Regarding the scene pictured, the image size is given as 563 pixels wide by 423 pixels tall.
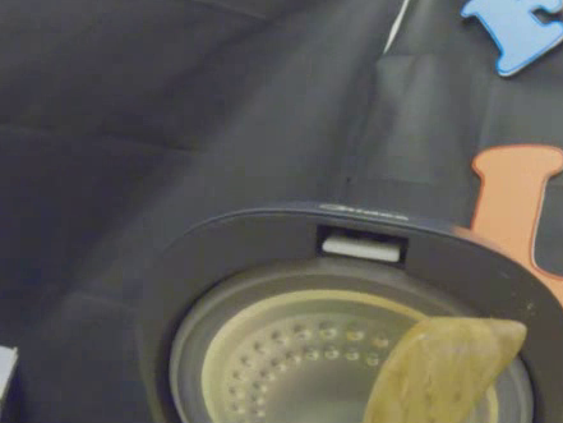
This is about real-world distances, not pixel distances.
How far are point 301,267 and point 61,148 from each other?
83.1cm

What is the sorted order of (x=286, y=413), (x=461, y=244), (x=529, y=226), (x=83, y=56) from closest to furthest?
(x=461, y=244) < (x=286, y=413) < (x=529, y=226) < (x=83, y=56)

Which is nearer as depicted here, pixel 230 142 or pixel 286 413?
pixel 286 413

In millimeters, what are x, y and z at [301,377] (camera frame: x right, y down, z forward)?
(7, 81, 169)

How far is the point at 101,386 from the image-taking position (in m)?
0.685

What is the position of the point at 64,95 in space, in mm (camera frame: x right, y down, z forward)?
(-496, -320, 815)

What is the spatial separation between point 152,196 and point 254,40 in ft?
1.392

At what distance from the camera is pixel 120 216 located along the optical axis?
0.773 metres

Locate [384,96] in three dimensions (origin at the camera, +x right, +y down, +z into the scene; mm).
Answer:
(219, -308, 918)

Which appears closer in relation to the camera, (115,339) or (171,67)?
(115,339)

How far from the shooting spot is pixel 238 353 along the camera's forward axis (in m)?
0.170

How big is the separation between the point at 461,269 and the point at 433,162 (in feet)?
2.266

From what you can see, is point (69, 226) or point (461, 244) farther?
point (69, 226)

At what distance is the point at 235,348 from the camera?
6.67 inches

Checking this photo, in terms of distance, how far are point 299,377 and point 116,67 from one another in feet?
2.967

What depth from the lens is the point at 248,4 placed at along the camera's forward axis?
839 mm

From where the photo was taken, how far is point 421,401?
0.079 metres

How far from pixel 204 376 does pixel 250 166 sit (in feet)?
2.262

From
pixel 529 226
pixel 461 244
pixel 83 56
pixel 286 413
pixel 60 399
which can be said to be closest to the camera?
pixel 461 244

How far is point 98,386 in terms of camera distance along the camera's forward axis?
26.99 inches

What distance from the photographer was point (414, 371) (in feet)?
0.269

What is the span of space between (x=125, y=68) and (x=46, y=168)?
11.13 inches

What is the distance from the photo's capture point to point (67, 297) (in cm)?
73.6
